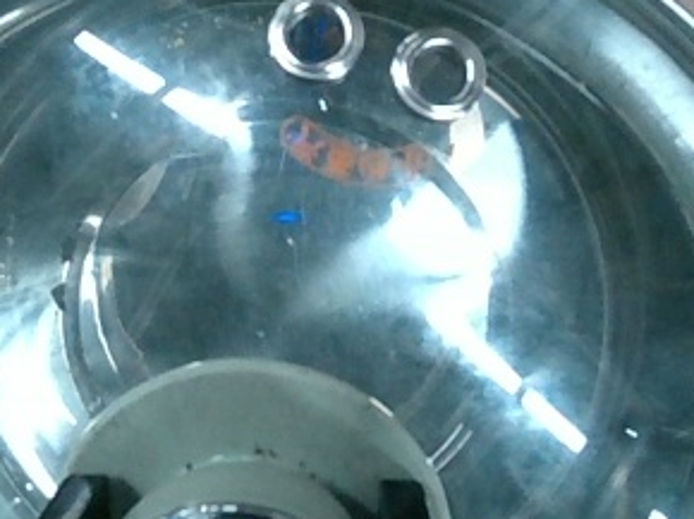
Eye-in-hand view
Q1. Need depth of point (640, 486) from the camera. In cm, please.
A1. 22.6 cm

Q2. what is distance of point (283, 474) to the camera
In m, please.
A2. 0.149 m

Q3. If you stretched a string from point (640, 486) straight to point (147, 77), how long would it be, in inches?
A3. 5.9 in

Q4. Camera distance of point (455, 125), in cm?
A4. 20.7 cm

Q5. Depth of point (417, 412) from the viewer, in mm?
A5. 226 mm

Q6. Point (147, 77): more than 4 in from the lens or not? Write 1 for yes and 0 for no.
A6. 1

